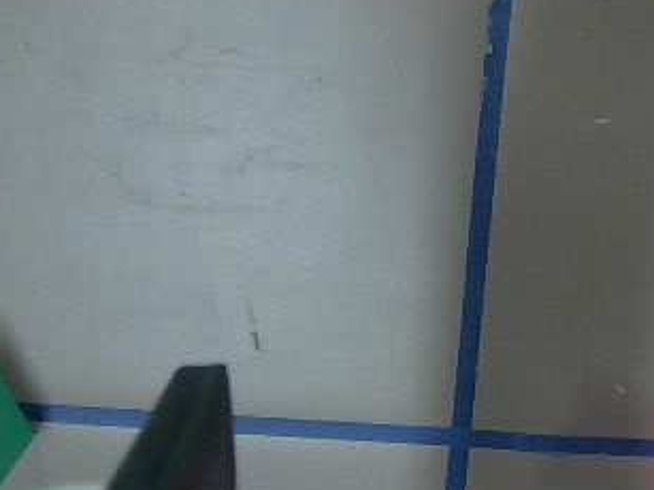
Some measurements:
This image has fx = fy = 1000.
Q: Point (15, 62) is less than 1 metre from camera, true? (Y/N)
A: Y
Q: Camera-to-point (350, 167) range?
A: 0.454 metres
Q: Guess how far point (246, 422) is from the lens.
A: 0.502 metres
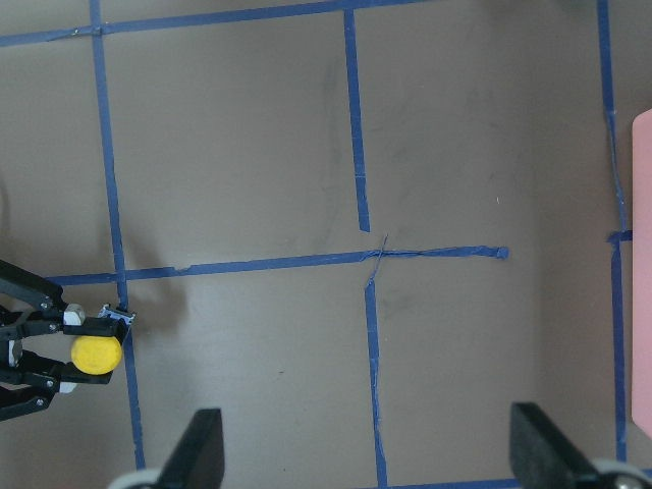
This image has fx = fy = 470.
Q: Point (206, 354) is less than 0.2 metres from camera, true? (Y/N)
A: N
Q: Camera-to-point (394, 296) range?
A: 0.457 metres
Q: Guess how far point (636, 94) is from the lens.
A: 0.436 metres
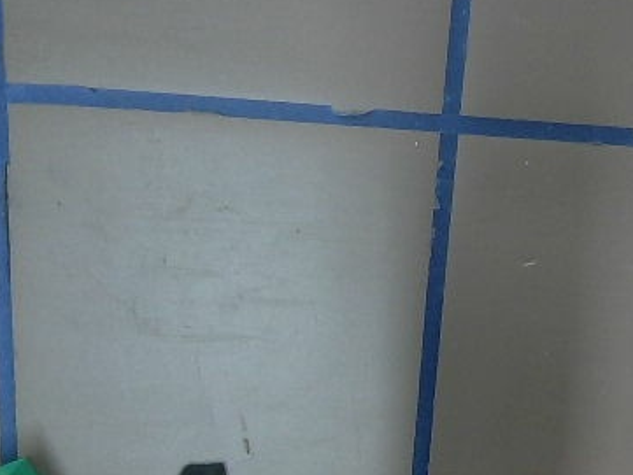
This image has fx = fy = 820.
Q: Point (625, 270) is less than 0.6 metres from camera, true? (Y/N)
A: Y
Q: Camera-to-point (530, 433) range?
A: 0.459 metres
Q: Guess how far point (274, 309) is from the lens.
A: 0.460 metres
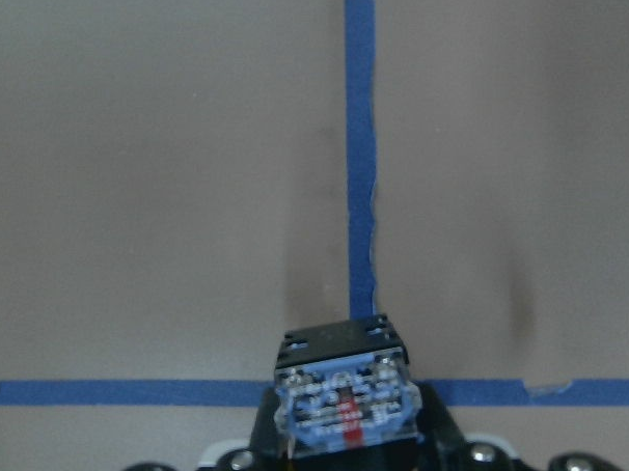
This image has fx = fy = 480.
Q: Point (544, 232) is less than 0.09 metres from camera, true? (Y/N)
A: N
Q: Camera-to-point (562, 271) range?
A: 0.160 metres
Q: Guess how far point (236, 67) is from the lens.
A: 0.161 metres
